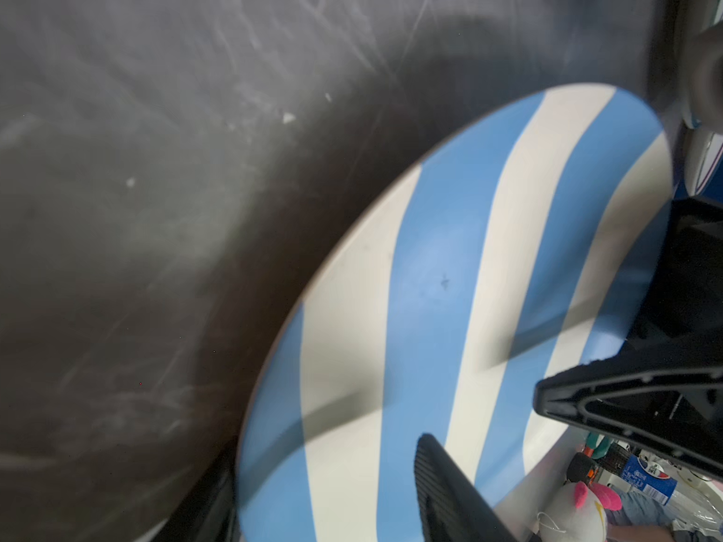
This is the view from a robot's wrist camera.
Input: Report the distance the plate located at (429, 290) lies ahead of the fingertips along the gripper's heading. (in mm) Return JSON.
Output: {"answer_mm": 21}
Input: Work out how far left or right the plate located at (429, 290) is from the claw. (in mm) Return JSON. Count right as positive.
Output: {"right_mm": 30}
Input: Up or down, and how much, to bring the fingers in line with the plate located at (429, 290) in the wrist camera picture? (in mm) Return JSON. Use signs: + is down.
Output: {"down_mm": -41}
